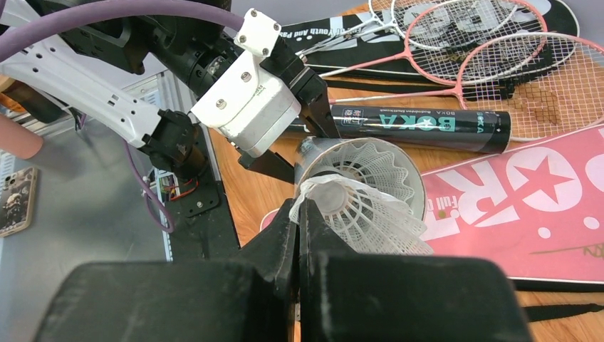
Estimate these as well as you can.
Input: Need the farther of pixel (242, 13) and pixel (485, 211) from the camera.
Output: Pixel (242, 13).
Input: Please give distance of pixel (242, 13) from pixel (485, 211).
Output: 640 mm.
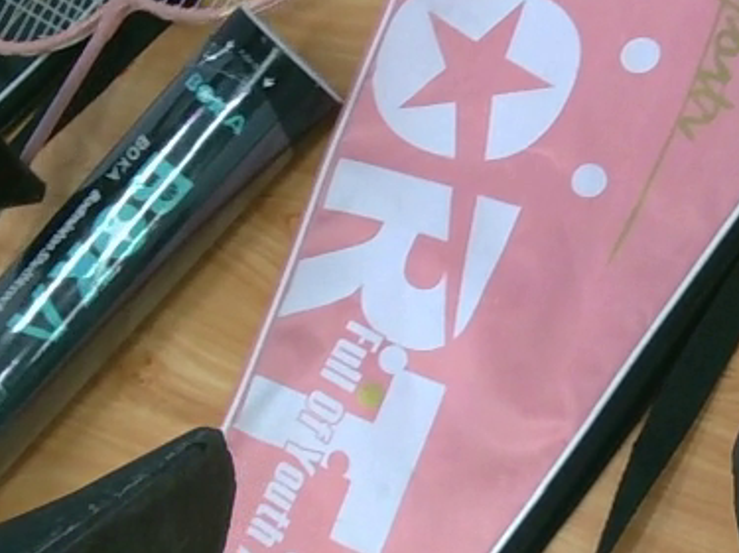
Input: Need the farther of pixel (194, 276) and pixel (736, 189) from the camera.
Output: Pixel (194, 276).
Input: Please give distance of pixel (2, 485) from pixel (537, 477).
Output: 315 mm.
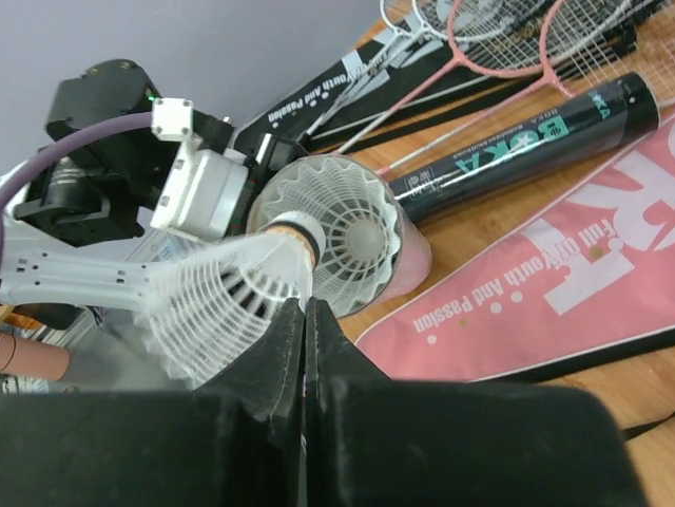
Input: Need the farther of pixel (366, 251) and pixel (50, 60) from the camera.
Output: Pixel (50, 60).
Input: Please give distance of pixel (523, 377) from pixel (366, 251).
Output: 342 mm.
